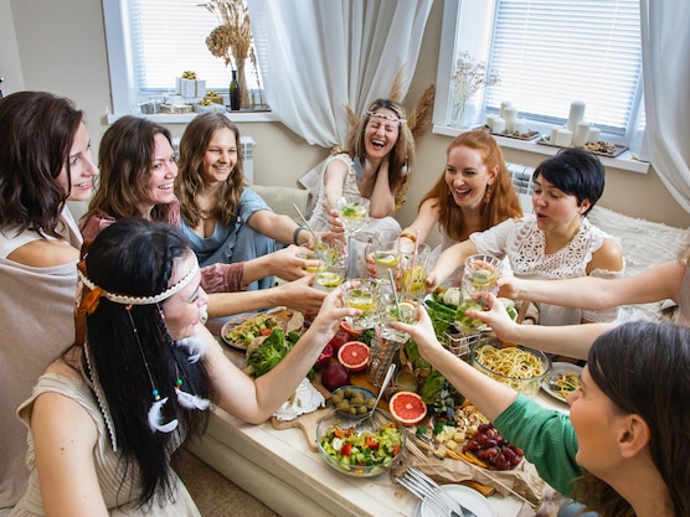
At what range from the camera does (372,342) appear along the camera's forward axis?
1.74m

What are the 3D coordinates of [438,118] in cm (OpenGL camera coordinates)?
(72, 107, -400)

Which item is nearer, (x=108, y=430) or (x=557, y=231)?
(x=108, y=430)

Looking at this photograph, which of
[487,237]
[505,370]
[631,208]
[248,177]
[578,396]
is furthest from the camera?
[248,177]

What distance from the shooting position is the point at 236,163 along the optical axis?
2588mm

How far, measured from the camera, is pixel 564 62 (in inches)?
142

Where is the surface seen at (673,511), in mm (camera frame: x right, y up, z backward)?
(581, -448, -922)

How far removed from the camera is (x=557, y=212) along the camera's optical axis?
6.89 feet

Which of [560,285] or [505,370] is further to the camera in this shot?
[560,285]

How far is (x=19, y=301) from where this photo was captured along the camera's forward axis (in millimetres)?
1499

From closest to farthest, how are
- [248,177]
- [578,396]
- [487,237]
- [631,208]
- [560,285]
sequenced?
[578,396], [560,285], [487,237], [631,208], [248,177]

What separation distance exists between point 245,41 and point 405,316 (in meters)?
3.02

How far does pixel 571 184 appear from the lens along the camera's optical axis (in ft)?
6.71

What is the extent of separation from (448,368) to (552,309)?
37.6 inches

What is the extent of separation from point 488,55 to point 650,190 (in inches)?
61.2

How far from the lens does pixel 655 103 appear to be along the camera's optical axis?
294 centimetres

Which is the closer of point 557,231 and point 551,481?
point 551,481

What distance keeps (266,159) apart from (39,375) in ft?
9.47

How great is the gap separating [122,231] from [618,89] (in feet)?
11.2

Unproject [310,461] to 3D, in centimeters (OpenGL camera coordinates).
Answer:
(-9, -55, -141)

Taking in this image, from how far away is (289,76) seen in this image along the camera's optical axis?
12.8 ft

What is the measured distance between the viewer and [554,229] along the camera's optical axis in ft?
7.29

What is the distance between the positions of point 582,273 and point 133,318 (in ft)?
5.77
